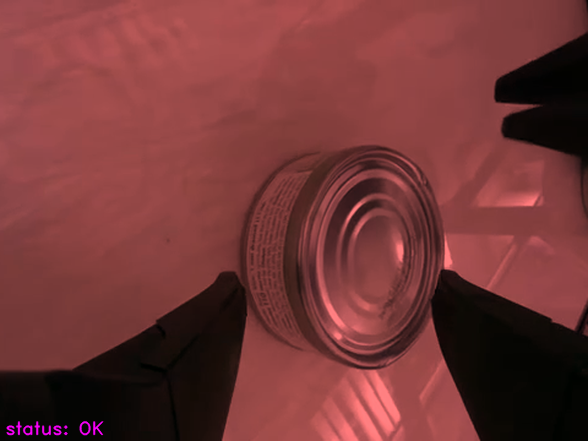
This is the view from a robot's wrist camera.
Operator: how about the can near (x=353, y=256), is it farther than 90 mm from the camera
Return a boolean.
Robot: true
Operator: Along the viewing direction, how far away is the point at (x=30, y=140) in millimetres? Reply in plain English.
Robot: Seen from the camera, the point at (x=30, y=140) lies at a depth of 107 mm.
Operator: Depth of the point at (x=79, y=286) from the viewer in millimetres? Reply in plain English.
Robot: Judging by eye, the point at (x=79, y=286) is 114 mm from the camera.
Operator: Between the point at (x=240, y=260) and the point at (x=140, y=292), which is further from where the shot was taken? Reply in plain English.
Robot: Of the point at (x=140, y=292) and the point at (x=240, y=260), the one farther from the camera is the point at (x=240, y=260).
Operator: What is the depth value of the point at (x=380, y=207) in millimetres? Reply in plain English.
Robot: The point at (x=380, y=207) appears at a camera distance of 141 mm.
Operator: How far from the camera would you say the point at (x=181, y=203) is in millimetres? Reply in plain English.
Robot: The point at (x=181, y=203) is at a depth of 133 mm.
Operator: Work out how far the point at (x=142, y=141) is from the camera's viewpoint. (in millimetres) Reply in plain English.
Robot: The point at (x=142, y=141) has a depth from the camera of 125 mm.
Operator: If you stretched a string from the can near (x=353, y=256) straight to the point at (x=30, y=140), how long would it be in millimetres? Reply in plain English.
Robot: The segment joining the can near (x=353, y=256) and the point at (x=30, y=140) has a length of 101 mm.
